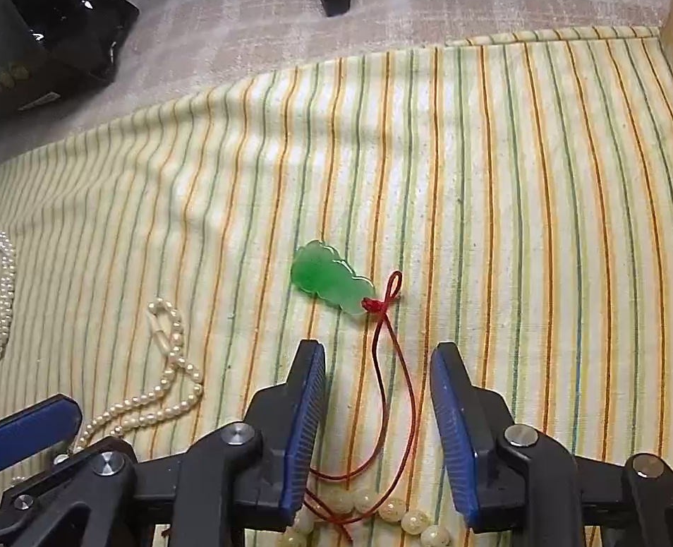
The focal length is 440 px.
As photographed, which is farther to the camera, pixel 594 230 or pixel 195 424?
pixel 195 424

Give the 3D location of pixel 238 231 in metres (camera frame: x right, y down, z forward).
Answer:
(-0.035, -0.015, 0.153)

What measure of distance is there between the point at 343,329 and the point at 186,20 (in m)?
0.203

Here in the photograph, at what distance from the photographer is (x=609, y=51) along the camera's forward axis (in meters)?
0.131

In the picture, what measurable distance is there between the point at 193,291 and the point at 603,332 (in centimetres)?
13.7

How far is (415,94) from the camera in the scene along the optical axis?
148 millimetres

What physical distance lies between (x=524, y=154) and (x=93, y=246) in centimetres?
18.0

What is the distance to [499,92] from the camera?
140 millimetres

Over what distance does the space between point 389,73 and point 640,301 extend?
0.121 metres

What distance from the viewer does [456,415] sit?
0.086 meters

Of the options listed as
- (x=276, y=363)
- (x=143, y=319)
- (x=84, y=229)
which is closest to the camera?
(x=276, y=363)

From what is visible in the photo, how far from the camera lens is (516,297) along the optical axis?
119 mm

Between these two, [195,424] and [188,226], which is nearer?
[195,424]

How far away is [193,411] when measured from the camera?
0.140m

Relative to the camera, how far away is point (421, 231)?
0.133 metres

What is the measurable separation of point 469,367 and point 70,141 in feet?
0.745

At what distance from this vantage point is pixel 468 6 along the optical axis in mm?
158

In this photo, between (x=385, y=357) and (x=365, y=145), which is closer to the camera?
(x=385, y=357)

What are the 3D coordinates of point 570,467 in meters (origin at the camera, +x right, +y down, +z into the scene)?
(0.041, 0.036, 0.065)

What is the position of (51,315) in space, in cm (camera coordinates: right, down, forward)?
(-13.6, 2.2, 17.4)

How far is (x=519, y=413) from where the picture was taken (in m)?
0.110

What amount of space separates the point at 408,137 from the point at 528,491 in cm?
11.8

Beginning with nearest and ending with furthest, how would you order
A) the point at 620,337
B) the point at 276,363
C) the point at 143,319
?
the point at 620,337 < the point at 276,363 < the point at 143,319
